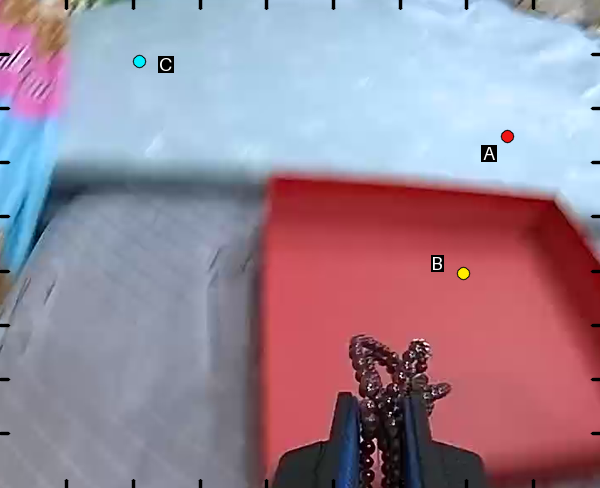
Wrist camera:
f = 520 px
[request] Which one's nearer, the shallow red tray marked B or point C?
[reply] the shallow red tray marked B
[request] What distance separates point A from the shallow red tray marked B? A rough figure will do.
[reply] 217 mm
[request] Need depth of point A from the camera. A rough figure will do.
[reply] 512 mm
